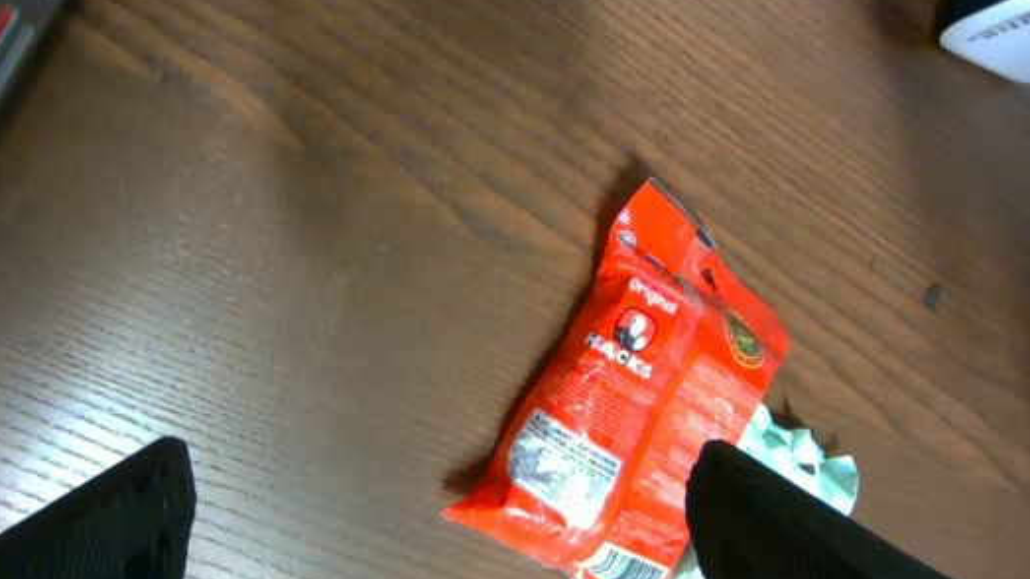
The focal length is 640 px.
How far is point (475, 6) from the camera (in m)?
0.271
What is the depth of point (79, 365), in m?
0.236
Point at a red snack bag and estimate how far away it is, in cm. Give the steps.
Location: (670, 357)
Edge pixels: (546, 563), (722, 262)
Apparent size = √((722 − 546)² + (563 − 262)²) = 349 px
Physical size ≈ 15.5 cm
Distance from the camera = focal length × physical size / apparent size = 640 × 15.5 / 349 = 28.4 cm
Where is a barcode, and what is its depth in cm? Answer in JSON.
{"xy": [621, 570], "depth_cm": 26.9}
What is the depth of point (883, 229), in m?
0.337
